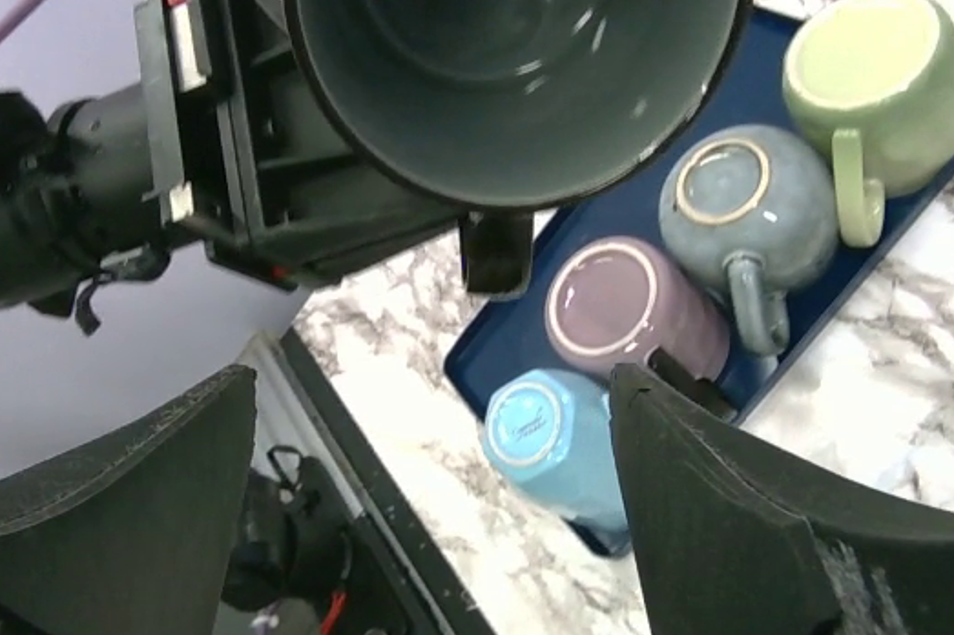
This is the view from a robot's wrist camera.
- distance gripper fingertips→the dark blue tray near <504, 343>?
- approximately 16.3 in
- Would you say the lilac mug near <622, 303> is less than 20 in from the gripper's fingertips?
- yep
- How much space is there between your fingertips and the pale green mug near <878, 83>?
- approximately 12.7 in
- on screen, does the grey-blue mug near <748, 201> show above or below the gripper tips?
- above
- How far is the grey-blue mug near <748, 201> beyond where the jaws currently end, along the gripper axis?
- approximately 7.8 in
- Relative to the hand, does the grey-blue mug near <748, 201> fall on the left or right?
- right
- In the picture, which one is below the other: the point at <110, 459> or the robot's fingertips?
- the point at <110, 459>
